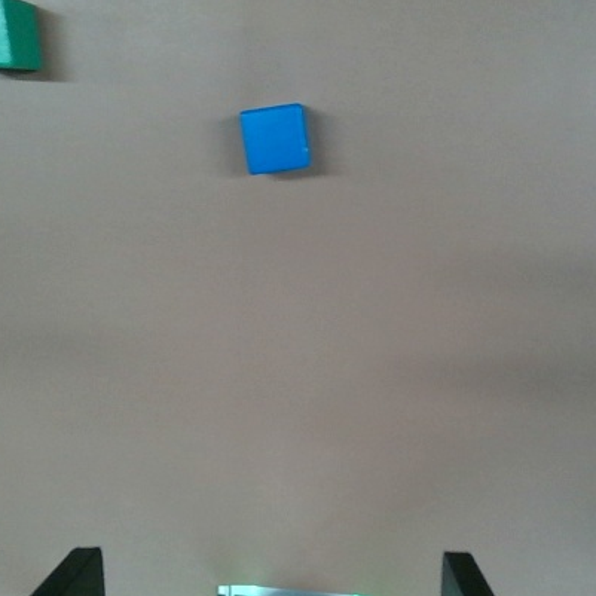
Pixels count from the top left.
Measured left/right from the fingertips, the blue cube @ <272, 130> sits 2.3 cm left.
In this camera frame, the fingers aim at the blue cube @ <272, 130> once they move up.
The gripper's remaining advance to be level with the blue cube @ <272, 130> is 32.9 cm.
